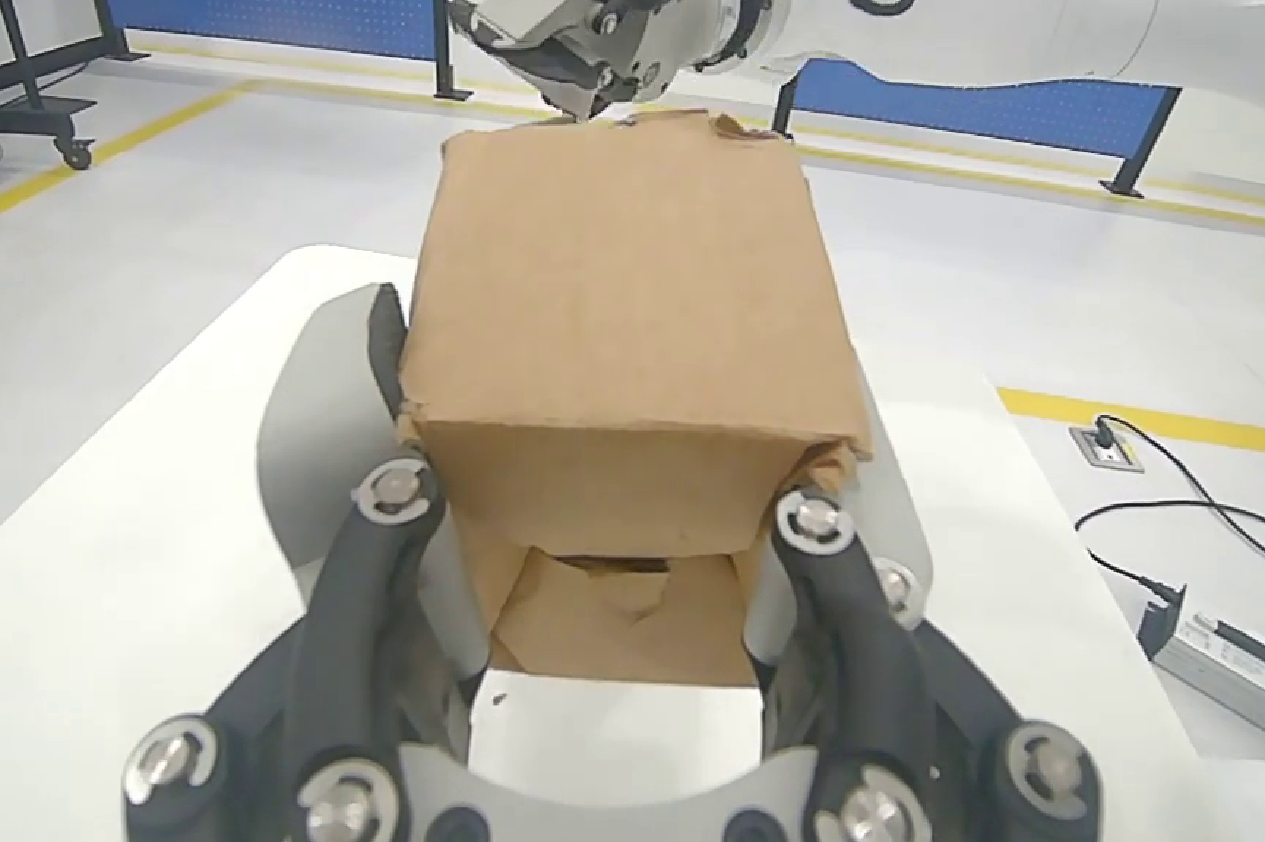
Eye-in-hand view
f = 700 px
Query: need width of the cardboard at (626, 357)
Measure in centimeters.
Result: 6.4 centimeters
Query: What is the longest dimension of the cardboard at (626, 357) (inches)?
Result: 4.1 inches
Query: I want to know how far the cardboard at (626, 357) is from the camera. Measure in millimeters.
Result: 101 millimeters
